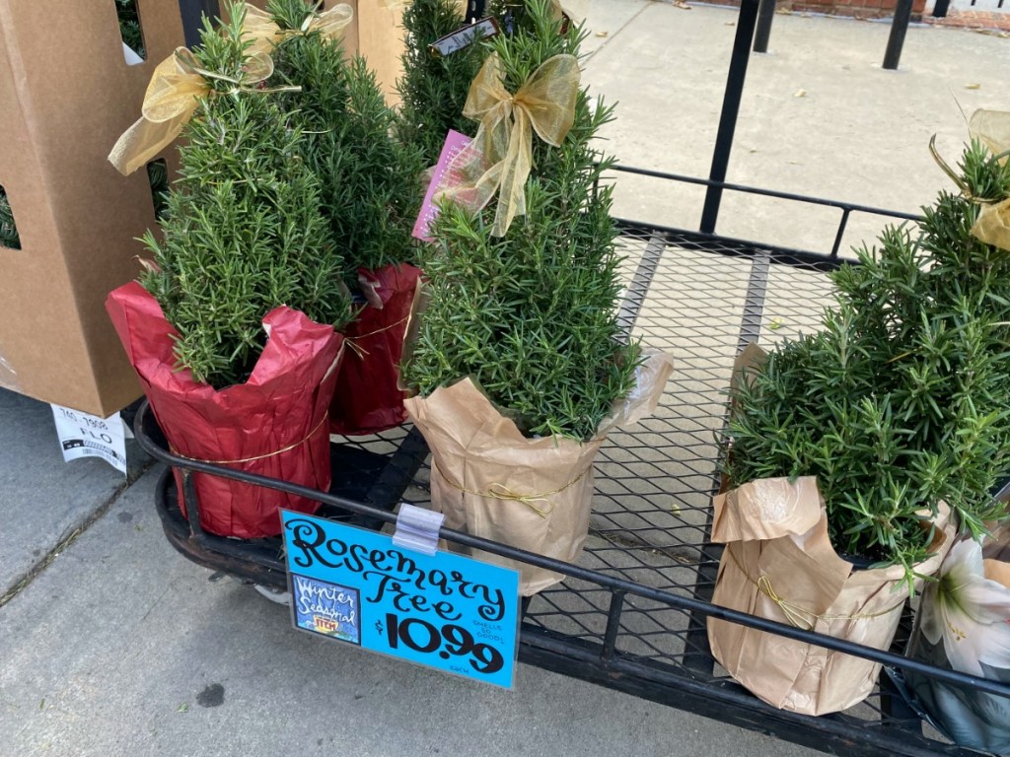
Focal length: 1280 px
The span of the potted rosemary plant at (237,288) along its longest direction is 414 mm.
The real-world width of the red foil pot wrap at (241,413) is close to 174 mm.
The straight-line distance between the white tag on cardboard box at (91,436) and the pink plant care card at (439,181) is 560 mm.
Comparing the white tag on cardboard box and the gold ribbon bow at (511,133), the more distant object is the white tag on cardboard box.
